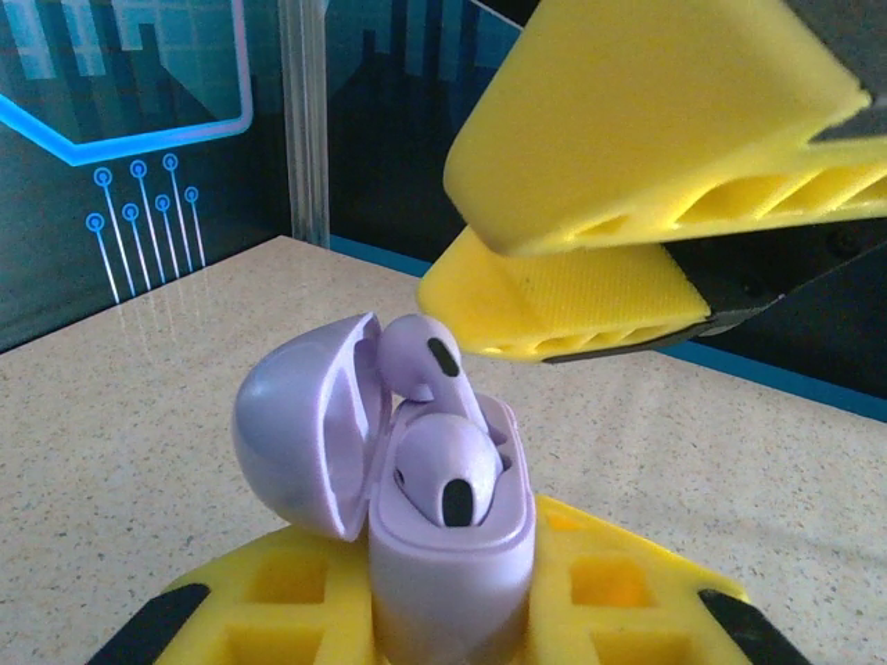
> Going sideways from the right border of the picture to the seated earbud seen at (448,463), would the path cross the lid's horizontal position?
no
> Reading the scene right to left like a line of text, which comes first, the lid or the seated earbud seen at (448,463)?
the seated earbud
